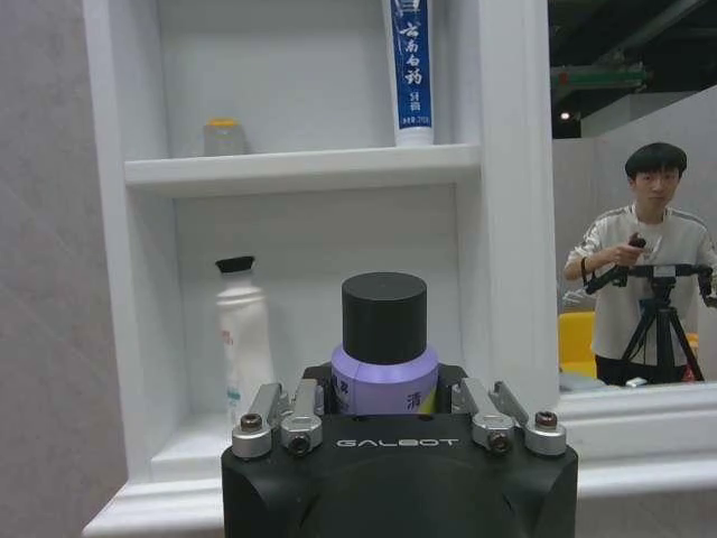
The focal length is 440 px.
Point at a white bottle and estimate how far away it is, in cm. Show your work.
Location: (242, 305)
Endpoints: (224, 343), (268, 339)
Span in the image = √((268 - 224)² + (343 - 339)²) = 44 px
Real span ≈ 3.4 cm
Depth = focal length × real span / span in the image = 440 × 3.4 / 44 = 34.0 cm
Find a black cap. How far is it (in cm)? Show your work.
Location: (230, 266)
Endpoints: (218, 267), (252, 262)
Span in the image = √((252 - 218)² + (267 - 262)²) = 34 px
Real span ≈ 2.7 cm
Depth = focal length × real span / span in the image = 440 × 2.7 / 34 = 34.9 cm
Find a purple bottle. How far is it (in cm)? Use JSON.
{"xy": [384, 367], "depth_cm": 17.4}
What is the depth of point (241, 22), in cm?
40.6
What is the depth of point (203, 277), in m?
0.419
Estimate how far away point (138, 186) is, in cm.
33.1
